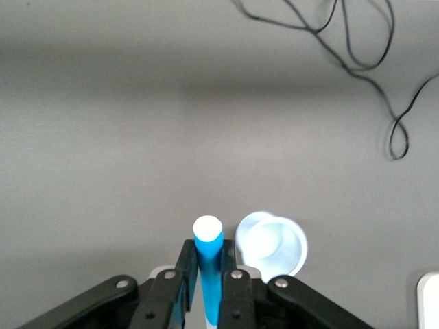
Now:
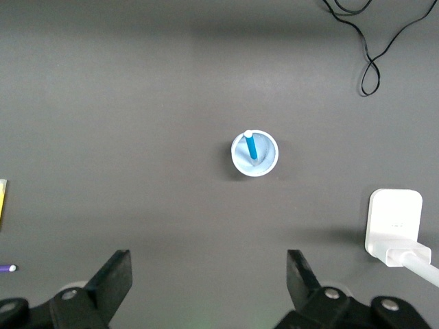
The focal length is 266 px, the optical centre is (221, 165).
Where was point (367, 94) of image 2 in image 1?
[396, 158]
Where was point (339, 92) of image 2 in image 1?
[363, 157]
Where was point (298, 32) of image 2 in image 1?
[308, 89]
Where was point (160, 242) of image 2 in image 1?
out of view
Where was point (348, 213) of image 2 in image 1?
[393, 310]
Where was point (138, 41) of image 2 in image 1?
[113, 105]
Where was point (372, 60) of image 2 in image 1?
[398, 119]
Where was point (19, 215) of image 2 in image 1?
out of view
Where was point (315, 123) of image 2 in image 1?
[339, 196]
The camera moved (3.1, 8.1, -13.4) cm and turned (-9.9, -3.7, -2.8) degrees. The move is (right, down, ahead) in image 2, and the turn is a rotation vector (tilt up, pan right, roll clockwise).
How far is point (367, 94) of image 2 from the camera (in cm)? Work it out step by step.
Match in image 1: (396, 158)
Lens distortion: small
Without the rotation = (396, 158) rotated by (9.9, 3.7, 2.8) degrees = (426, 120)
Disparity in x = 426 - 367 = 59 px
Pixels from centre = 426 - 221 = 205 px
Depth = (focal length * move right - pixels from centre * move ahead) / disparity = (266 * 3.1 - 205 * (-13.4)) / 59 = (824.6 - (-2747)) / 59 = 3571.6 / 59 = 60.5 cm
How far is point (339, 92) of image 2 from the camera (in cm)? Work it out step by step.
Match in image 1: (363, 157)
Lens distortion: small
Without the rotation = (363, 157) rotated by (9.9, 3.7, 2.8) degrees = (390, 117)
Disparity in x = 390 - 339 = 51 px
Pixels from centre = 390 - 221 = 169 px
Depth = (focal length * move right - pixels from centre * move ahead) / disparity = (266 * 3.1 - 169 * (-13.4)) / 51 = (824.6 - (-2264.6)) / 51 = 3089.2 / 51 = 60.6 cm
